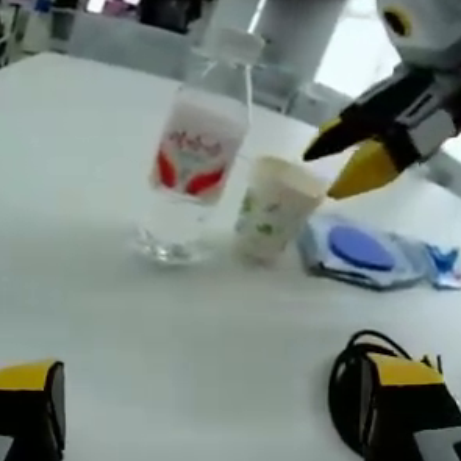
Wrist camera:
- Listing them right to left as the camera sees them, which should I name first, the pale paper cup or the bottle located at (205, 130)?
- the pale paper cup
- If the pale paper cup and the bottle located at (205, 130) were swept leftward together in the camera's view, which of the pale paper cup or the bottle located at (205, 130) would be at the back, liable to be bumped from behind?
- the pale paper cup
